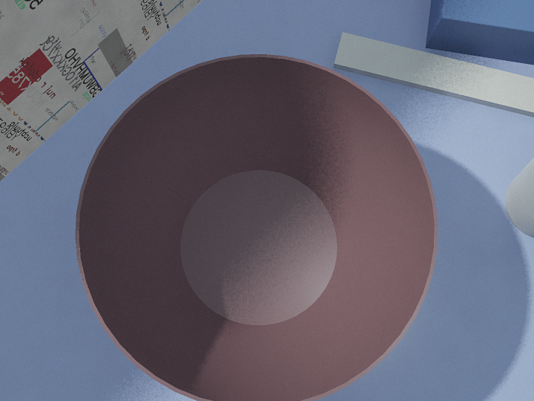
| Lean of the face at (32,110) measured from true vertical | 0 deg |
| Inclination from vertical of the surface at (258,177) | 90 deg |
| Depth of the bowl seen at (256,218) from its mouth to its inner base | 7.9 cm |
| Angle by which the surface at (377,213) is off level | 58 deg |
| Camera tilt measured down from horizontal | 76 deg |
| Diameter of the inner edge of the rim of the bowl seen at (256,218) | 17.7 cm |
